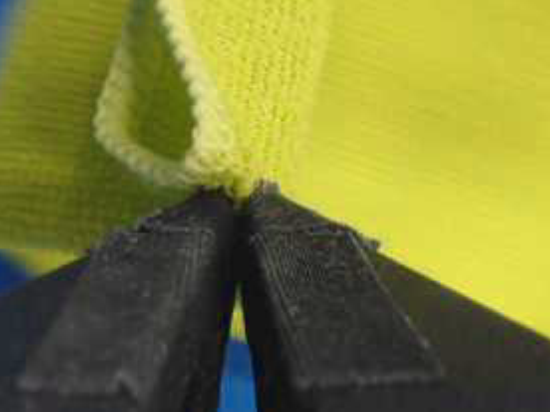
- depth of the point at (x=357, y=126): 18.7 cm
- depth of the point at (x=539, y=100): 19.0 cm
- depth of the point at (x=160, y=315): 9.7 cm
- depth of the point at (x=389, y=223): 18.4 cm
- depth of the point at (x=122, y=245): 11.8 cm
